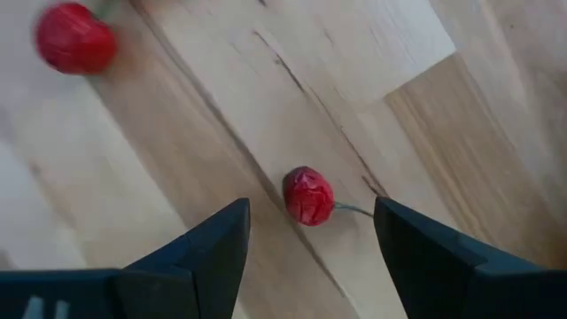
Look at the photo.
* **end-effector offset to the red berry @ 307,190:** Left by 0.3 centimeters, up by 0.8 centimeters and back by 0.1 centimeters.
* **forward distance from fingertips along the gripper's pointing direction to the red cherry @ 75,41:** 1.4 centimeters.
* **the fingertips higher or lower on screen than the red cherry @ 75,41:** Lower.
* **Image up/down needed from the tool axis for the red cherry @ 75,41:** Up.
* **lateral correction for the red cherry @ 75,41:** Left.
